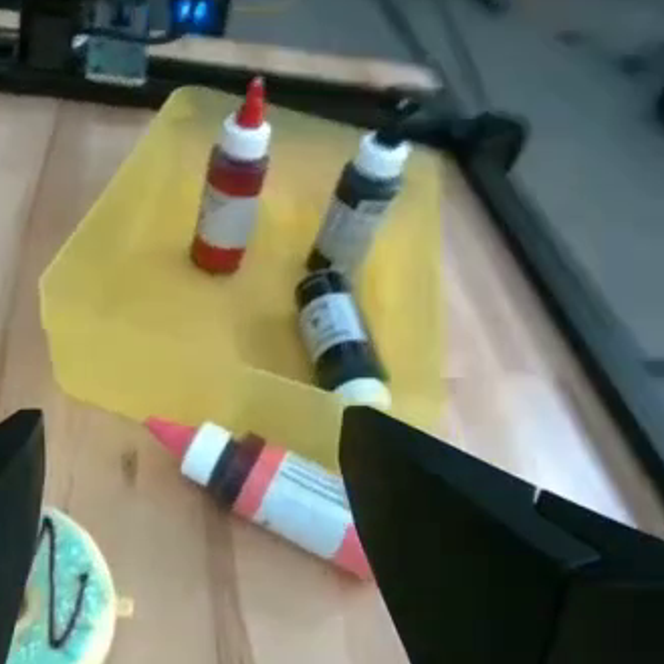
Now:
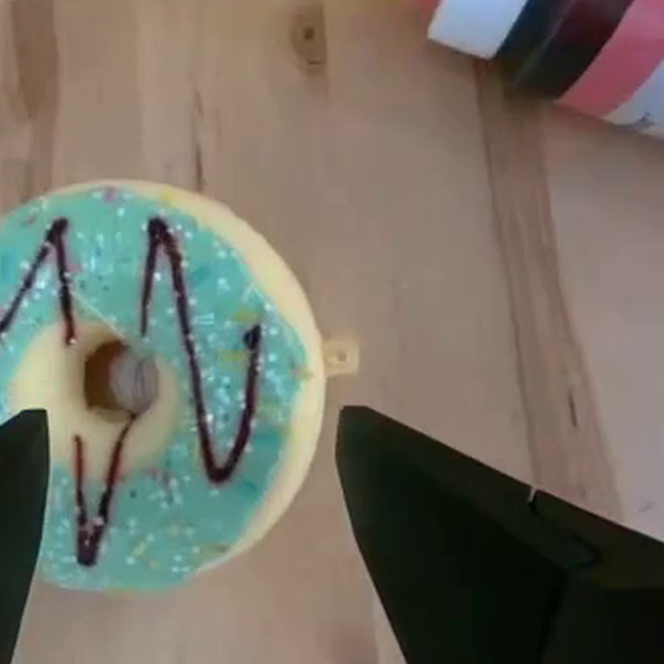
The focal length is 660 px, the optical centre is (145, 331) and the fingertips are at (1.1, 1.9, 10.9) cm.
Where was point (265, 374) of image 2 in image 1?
[87, 597]
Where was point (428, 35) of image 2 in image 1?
[181, 472]
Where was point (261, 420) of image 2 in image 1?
[82, 619]
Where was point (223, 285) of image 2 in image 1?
[73, 550]
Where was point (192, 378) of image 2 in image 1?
[50, 593]
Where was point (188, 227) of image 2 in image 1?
[61, 523]
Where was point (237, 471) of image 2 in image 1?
[65, 643]
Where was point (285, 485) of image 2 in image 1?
[91, 659]
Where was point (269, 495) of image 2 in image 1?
[81, 662]
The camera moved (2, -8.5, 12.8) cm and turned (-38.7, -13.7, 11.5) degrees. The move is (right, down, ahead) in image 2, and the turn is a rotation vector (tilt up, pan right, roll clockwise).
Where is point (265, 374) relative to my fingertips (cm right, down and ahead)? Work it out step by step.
Match in image 1: (87, 597)
Lens distortion: small
Without the rotation = (87, 597) rotated by (38.7, 13.7, -11.5) degrees = (258, 123)
Disparity in y = 123 − 374 = -251 px
Pixels from centre = 123 − 331 = -208 px
Depth = (focal length × move down − pixels from centre × move ahead) ÷ disparity = (660 × (-8.5) − (-208) × 12.8) ÷ (-251) = (-5610 − (-2662.4)) ÷ (-251) = -2947.6 ÷ (-251) = 11.7 cm
Right of the camera = (x − centre x) × depth ÷ focal length = (265 − 145) × 11.7 ÷ 660 = 2.1 cm
Down from the camera = (y − centre y) × depth ÷ focal length = (374 − 331) × 11.7 ÷ 660 = 0.8 cm
Offset = (right, down, depth) − fingertips = (2.1, 0.8, 11.7) − (1.1, 1.9, 10.9) = (1.0, -1.1, 0.8) cm
Between the fingers? maybe
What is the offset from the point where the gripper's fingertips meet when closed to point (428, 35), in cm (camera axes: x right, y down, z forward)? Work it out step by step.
Match in image 1: (181, 472)
Lens distortion: small
Without the rotation = (181, 472) rotated by (38.7, 13.7, -11.5) degrees = (343, -35)
Disparity in x = 343 − 428 = -85 px
Pixels from centre = 343 − 145 = 198 px
Depth = (focal length × move right − pixels from centre × move ahead) ÷ disparity = (660 × 2 − 198 × 12.8) ÷ (-85) = (1320 − 2534.4) ÷ (-85) = -1214.4 ÷ (-85) = 14.3 cm
Right of the camera = (x − centre x) × depth ÷ focal length = (428 − 145) × 14.3 ÷ 660 = 6.1 cm
Down from the camera = (y − centre y) × depth ÷ focal length = (35 − 331) × 14.3 ÷ 660 = -6.4 cm
Offset = (right, down, depth) − fingertips = (6.1, -6.4, 14.3) − (1.1, 1.9, 10.9) = (5.0, -8.3, 3.4) cm
Between the fingers? no
